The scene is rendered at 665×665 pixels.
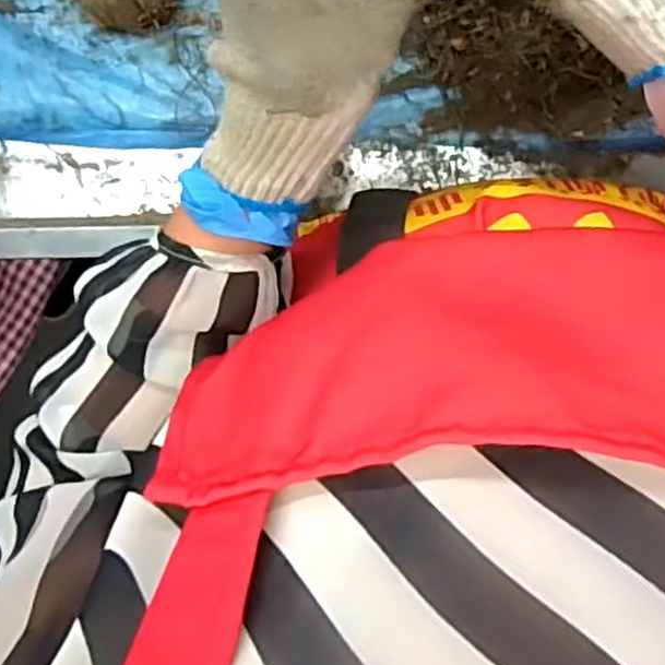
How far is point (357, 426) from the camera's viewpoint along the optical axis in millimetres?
218

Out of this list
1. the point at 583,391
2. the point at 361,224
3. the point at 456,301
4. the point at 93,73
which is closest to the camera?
the point at 583,391

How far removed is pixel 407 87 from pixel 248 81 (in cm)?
20.1

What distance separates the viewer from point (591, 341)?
0.224 metres

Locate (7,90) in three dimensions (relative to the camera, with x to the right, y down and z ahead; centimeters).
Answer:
(-21.1, -15.7, 46.0)

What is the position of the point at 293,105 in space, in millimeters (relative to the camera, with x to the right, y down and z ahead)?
(-15, -89, 278)

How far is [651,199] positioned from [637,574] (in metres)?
0.228

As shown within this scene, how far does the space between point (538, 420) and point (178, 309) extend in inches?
6.36

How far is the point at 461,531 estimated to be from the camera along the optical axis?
202 mm

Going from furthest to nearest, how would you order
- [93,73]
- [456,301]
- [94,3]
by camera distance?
[93,73]
[94,3]
[456,301]

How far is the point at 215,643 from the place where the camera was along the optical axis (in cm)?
20.0

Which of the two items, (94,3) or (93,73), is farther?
(93,73)

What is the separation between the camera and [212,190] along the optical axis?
0.301 metres

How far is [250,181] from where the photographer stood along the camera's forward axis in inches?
11.78

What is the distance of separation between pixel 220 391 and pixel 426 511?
3.59 inches

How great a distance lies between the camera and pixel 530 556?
0.638 ft

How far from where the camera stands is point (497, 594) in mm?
190

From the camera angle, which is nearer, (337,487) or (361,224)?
(337,487)

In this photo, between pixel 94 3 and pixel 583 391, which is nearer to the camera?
pixel 583 391

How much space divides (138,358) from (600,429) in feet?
0.647

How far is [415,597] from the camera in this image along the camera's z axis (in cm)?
19.4

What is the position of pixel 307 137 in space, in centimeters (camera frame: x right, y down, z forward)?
(-1.0, -7.9, 29.0)

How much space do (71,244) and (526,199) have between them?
0.281 m
